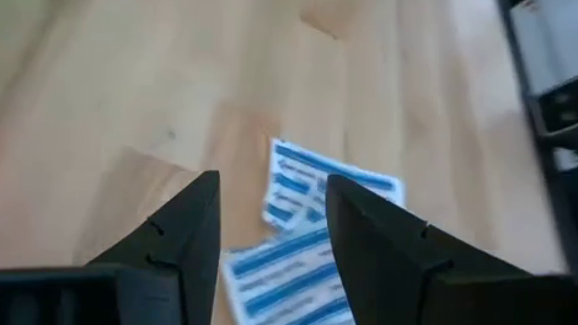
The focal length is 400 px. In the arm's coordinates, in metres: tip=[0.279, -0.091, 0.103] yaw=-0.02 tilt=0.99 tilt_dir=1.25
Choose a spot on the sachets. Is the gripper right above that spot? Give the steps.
Sachets: pixel (303, 218)
Going straight down, the gripper lands at: (176, 267)
Error right in the picture: about 0.064 m
Error up in the picture: about 0.029 m
Picture right, in the arm's axes = (cos(yaw), sin(yaw)) = (cos(-0.02), sin(-0.02)) = (1.000, -0.020)
Picture up, in the arm's axes = (-sin(yaw), cos(yaw)) = (0.020, 1.000)
Move = error right * picture right + error up * picture up = 0.064 * (1.000, -0.020) + 0.029 * (0.020, 1.000) = (0.065, 0.028) m
New position = tip + move = (0.279, -0.091) + (0.065, 0.028) = (0.344, -0.063) m
Length of the move = sqrt(0.065^2 + 0.028^2) = 0.071 m
Lined up (within 0.02 m)? 0.071 >= 0.02, so no
